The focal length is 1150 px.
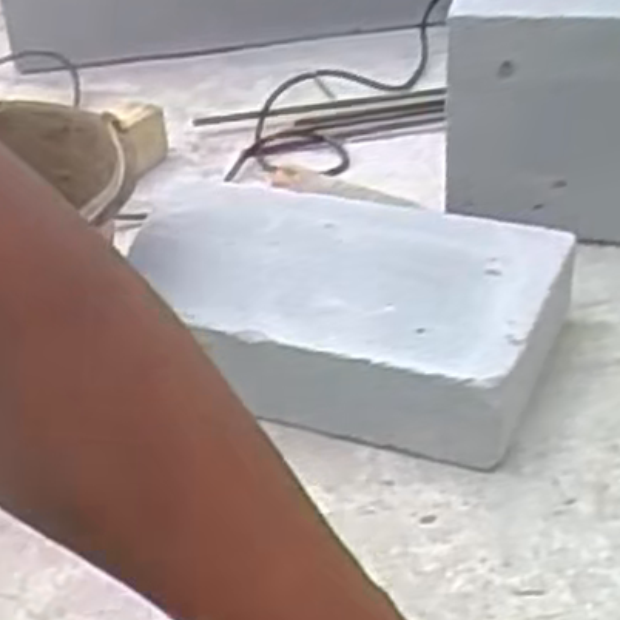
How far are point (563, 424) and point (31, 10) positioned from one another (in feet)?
2.726

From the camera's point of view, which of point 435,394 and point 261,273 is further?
point 261,273

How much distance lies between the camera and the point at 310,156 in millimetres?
1153

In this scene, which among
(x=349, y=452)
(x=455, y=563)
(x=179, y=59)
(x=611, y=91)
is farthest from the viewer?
(x=179, y=59)

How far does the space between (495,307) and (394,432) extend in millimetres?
110

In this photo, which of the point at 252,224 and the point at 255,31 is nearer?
the point at 252,224

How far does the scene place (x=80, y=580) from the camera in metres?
0.708

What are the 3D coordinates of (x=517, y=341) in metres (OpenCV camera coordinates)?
(0.139, 0.022, 0.777)

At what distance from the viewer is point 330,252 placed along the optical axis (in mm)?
869

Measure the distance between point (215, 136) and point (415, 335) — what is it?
0.482 meters

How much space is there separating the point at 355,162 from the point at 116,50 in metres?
0.360

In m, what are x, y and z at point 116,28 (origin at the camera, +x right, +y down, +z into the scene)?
(-0.219, -0.315, 1.324)

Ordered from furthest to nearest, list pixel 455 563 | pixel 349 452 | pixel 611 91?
pixel 611 91 > pixel 349 452 > pixel 455 563

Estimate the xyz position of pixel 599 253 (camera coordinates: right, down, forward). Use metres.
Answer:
(0.239, -0.045, 0.971)

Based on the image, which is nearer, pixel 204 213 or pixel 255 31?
pixel 204 213

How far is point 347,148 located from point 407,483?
47.7cm

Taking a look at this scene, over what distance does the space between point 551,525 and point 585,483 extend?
0.048 meters

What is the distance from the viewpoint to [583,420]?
0.809 m

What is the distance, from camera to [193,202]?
0.951 meters

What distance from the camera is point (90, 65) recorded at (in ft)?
4.373

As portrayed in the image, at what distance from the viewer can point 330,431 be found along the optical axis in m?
0.795

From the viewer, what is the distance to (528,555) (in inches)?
27.57

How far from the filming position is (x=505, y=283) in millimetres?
813
